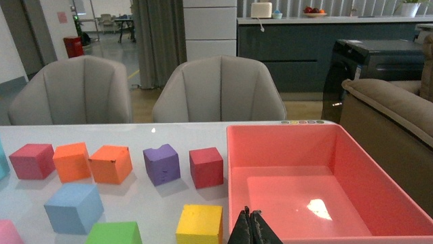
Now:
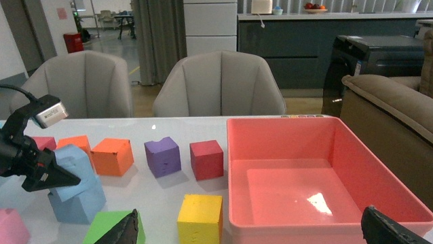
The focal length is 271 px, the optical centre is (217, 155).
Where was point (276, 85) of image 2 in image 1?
[276, 90]
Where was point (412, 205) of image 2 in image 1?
[417, 217]
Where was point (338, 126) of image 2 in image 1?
[339, 132]
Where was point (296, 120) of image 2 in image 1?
[297, 127]
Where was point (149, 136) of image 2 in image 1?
[148, 142]
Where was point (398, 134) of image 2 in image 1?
[398, 139]
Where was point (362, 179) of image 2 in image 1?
[365, 188]
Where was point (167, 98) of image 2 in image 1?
[167, 103]
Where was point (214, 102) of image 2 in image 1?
[214, 108]
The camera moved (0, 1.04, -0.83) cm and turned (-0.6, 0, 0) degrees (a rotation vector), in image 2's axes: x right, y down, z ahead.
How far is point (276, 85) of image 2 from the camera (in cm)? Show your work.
Same point in image 1: (276, 90)
Lens distortion: small
Without the rotation = (276, 90) rotated by (0.6, 0, 0) degrees = (276, 87)
Parallax in y = 87 - 85 = 2 px, too small to triangulate
Depth ≈ 100.2 cm
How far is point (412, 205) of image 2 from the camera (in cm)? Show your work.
Same point in image 1: (417, 217)
Lens distortion: small
Without the rotation = (417, 217) rotated by (0.6, 0, 0) degrees = (417, 214)
Parallax in y = 214 - 205 = 9 px, too small to triangulate
Depth ≈ 35.1 cm
